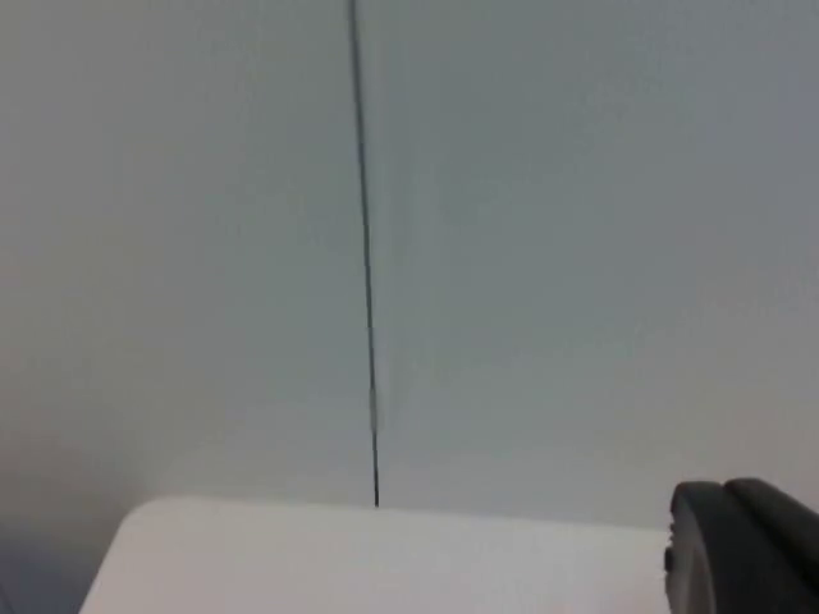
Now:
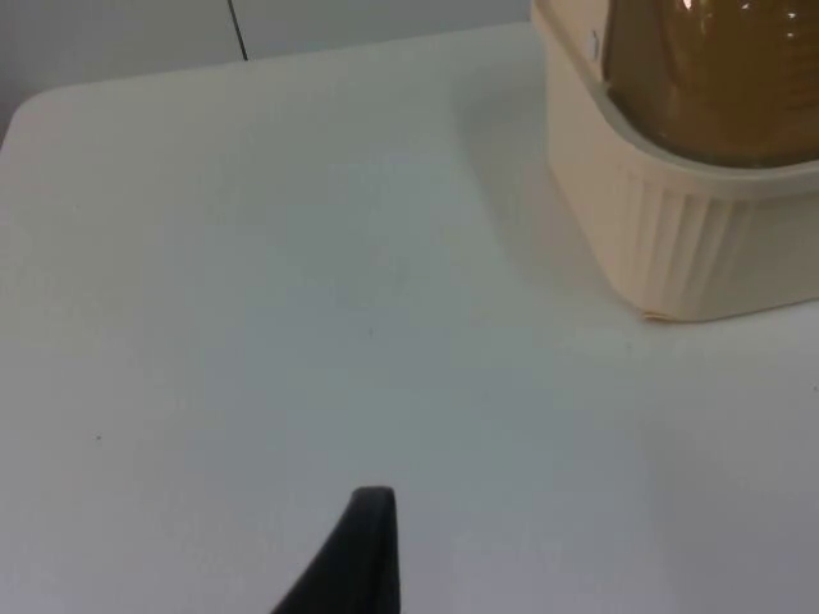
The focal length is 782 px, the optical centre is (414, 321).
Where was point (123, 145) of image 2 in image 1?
out of view
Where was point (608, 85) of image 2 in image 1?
out of view
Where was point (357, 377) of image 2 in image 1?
out of view
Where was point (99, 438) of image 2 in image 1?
out of view
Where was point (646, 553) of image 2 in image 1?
out of view
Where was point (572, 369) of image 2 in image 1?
out of view
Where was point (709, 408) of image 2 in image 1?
out of view
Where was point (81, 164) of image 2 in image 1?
out of view
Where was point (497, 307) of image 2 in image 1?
out of view
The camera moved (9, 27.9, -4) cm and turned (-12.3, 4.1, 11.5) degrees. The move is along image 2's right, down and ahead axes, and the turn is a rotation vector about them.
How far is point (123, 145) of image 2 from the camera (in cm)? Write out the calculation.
Match in image 1: out of view, so can't triangulate
Depth: about 66.7 cm
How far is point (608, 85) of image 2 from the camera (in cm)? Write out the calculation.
Match in image 1: out of view, so can't triangulate
Depth: about 44.5 cm
